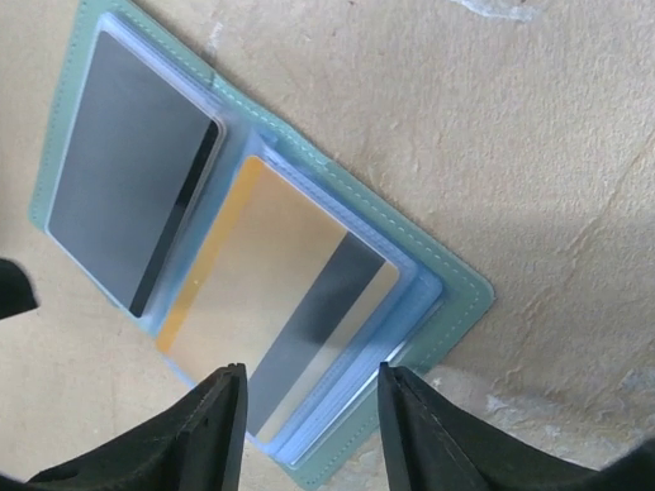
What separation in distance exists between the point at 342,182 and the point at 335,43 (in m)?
0.037

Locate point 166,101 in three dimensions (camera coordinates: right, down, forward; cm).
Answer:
(-5.0, -4.4, 16.9)

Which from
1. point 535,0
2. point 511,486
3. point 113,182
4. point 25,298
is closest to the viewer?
point 511,486

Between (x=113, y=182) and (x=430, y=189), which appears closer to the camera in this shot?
(x=430, y=189)

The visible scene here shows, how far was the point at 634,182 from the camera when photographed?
0.124 meters

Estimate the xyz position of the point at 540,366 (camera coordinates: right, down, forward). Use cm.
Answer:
(5.6, 3.2, 14.5)

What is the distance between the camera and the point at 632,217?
125 millimetres

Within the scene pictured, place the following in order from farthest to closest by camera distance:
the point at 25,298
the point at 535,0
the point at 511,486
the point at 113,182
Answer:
the point at 113,182, the point at 25,298, the point at 535,0, the point at 511,486

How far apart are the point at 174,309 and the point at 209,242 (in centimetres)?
3.4

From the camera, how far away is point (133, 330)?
0.722ft

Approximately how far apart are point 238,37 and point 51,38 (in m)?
0.084

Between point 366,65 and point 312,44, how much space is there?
17 mm

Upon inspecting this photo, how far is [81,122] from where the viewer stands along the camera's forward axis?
18.8 cm

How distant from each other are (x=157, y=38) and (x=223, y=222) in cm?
6.2

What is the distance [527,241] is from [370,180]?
0.147 ft

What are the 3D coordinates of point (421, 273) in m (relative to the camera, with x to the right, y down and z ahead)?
(0.025, 0.008, 0.150)

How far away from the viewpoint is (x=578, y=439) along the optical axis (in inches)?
5.71

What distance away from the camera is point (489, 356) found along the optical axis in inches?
5.93

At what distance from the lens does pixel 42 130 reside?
0.214 meters

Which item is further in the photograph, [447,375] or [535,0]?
[447,375]

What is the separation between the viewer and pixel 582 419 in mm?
143

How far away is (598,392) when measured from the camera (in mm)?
139

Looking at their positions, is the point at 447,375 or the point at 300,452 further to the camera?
the point at 300,452
